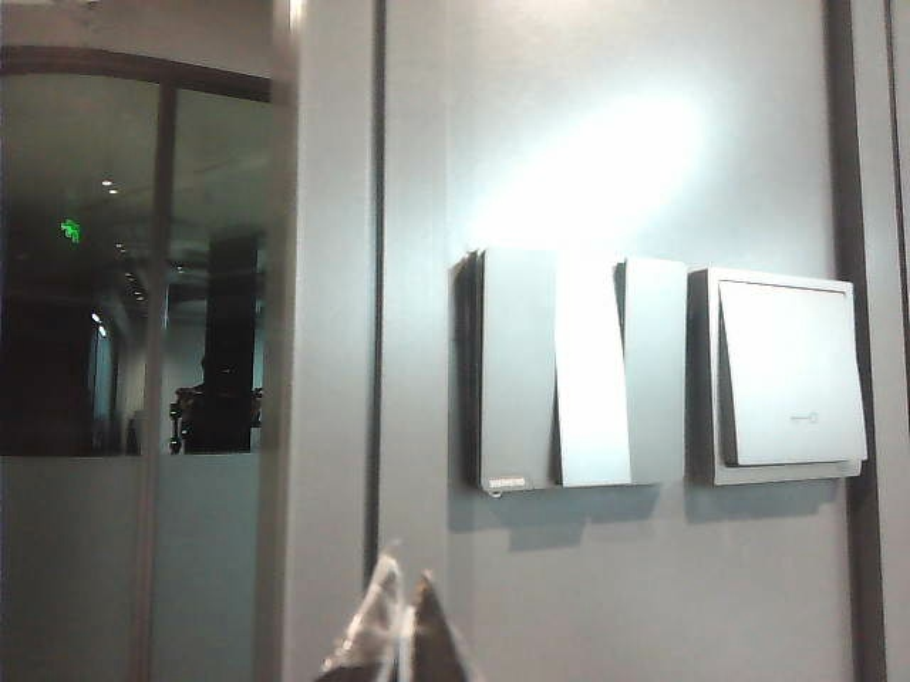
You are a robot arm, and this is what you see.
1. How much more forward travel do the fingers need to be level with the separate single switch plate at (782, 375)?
17.0 centimeters
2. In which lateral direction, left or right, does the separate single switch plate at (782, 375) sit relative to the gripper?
Right
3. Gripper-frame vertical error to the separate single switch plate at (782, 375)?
Down: 6.6 centimeters
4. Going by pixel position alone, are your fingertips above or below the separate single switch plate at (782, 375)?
Below
